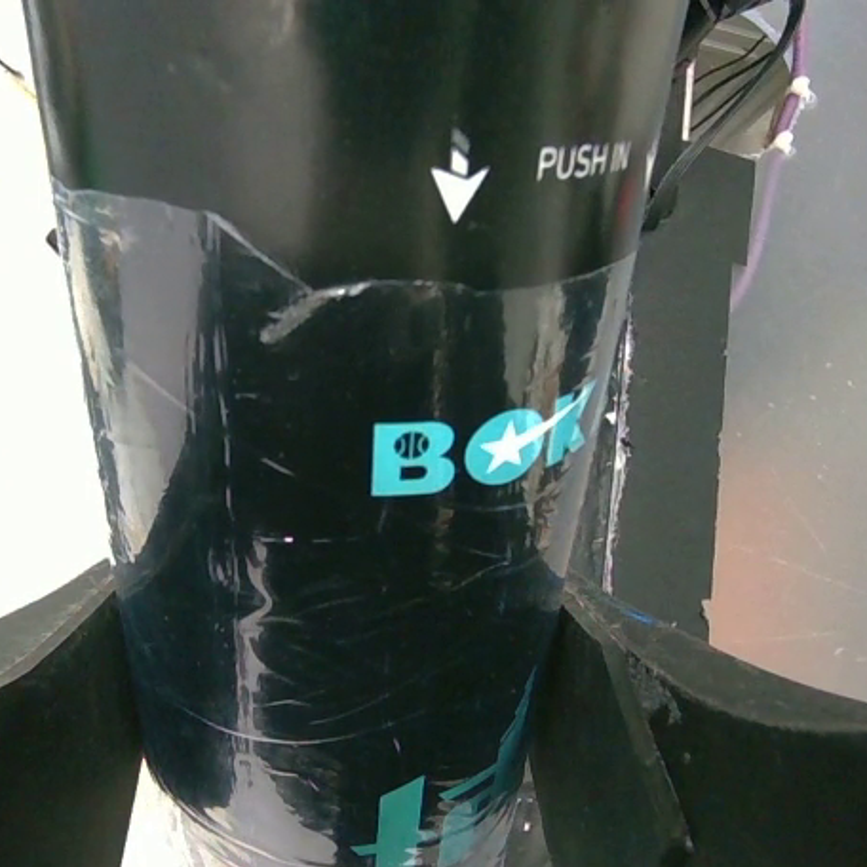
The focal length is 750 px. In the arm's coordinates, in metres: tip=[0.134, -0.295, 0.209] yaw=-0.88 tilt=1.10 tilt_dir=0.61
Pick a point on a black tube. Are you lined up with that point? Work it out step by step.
Black tube: at (348, 217)
Spot straight below the gripper: (337, 553)
Gap right in the picture ≈ -0.013 m
Gap up in the picture ≈ 0.017 m
Picture right, in the arm's axes = (cos(yaw), sin(yaw)) = (cos(-0.88), sin(-0.88)) = (0.637, -0.771)
Picture up, in the arm's axes = (-sin(yaw), cos(yaw)) = (0.771, 0.637)
Move = gap right * picture right + gap up * picture up = -0.013 * (0.637, -0.771) + 0.017 * (0.771, 0.637) = (0.005, 0.021) m
New position = tip + move = (0.134, -0.295) + (0.005, 0.021) = (0.139, -0.274) m
Length of the move = sqrt(0.005^2 + 0.021^2) = 0.022 m
Lined up (within 0.02 m)? 0.022 >= 0.02, so no
